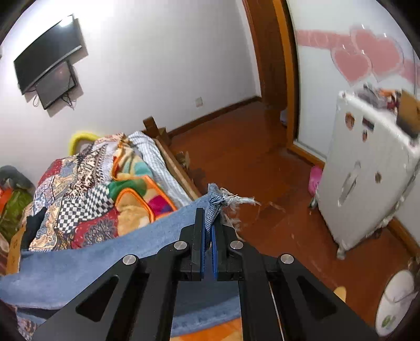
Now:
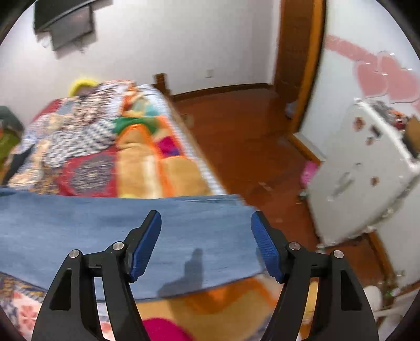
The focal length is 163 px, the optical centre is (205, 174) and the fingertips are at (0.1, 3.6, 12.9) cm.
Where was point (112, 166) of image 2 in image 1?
[114, 231]
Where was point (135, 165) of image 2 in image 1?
[132, 228]
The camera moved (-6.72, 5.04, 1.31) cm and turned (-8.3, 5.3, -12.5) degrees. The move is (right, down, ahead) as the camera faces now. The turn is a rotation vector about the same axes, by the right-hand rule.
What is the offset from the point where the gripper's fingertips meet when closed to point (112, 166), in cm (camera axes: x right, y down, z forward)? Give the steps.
In image 1: (114, 231)
Lens distortion: too large to triangulate
Depth by eye ≈ 29.7 cm
Right of the camera ≈ -19.2 cm
Down from the camera ≈ -1.7 cm
From the fingertips = (right, down, depth) - fingertips = (-19.2, -1.7, 29.7) - (0.1, 3.6, 12.9) = (-19.3, -5.3, 16.8) cm
Between the fingers? no
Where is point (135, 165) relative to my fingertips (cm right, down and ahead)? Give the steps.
In image 1: (132, 228)
Lens distortion: too large to triangulate
Depth by eye ≈ 29.1 cm
Right of the camera ≈ -13.3 cm
Down from the camera ≈ -1.9 cm
From the fingertips = (right, down, depth) - fingertips = (-13.3, -1.9, 29.1) - (0.1, 3.6, 12.9) = (-13.4, -5.5, 16.2) cm
Between the fingers? no
